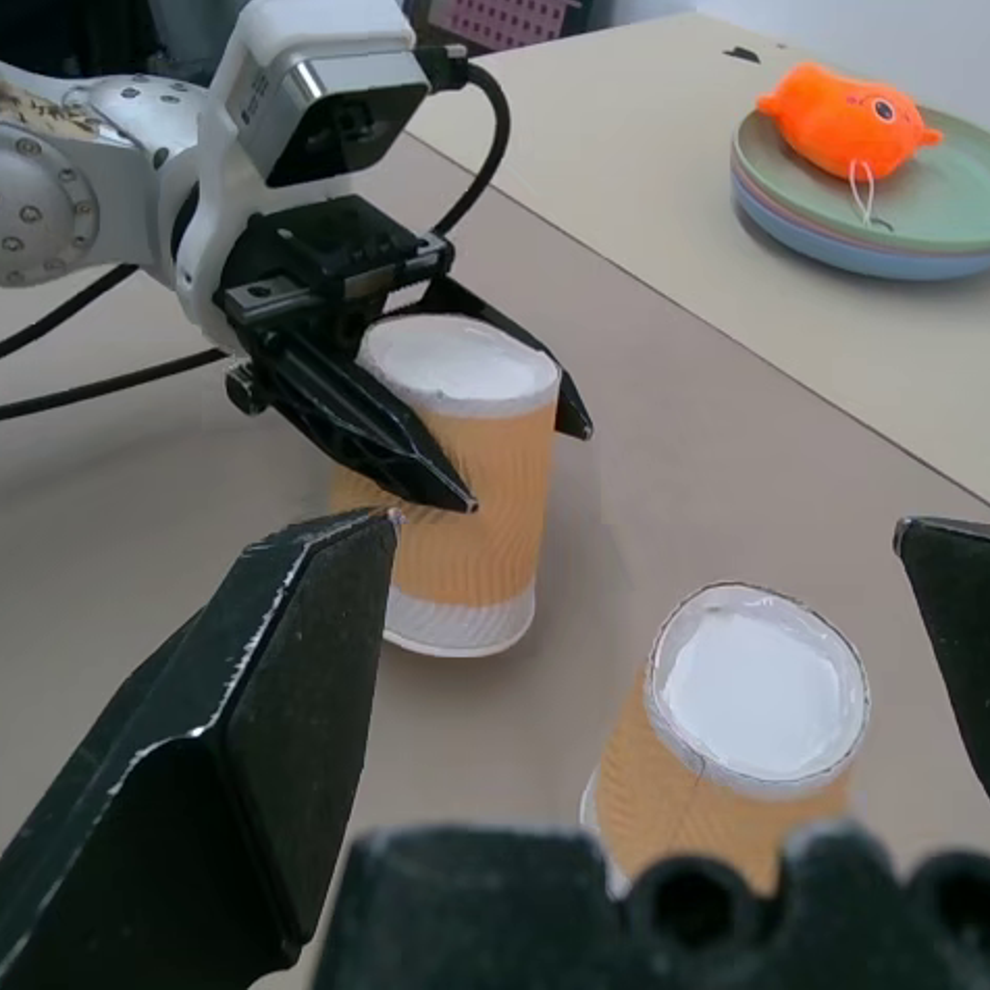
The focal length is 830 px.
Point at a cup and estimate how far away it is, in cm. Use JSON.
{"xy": [483, 392], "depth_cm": 23.3}
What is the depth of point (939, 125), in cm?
55.5
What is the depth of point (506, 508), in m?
0.250
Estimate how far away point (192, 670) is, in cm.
6.2
